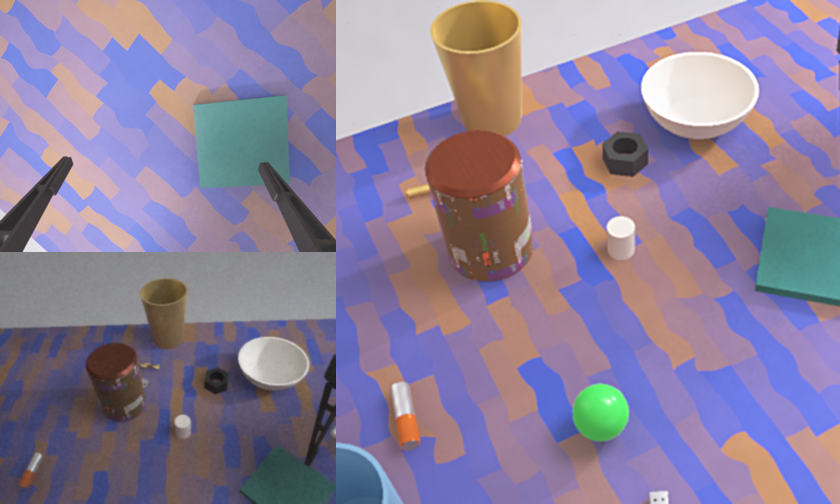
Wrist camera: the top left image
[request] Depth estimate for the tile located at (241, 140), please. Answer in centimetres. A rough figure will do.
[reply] 20 cm.
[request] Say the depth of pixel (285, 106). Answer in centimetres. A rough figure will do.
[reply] The depth is 19 cm.
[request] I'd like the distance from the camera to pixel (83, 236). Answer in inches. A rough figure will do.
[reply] Depth: 10 in.
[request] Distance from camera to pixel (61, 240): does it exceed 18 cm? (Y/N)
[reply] Y
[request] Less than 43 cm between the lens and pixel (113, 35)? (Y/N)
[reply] Y
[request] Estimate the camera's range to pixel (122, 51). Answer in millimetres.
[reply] I'd say 215 mm.
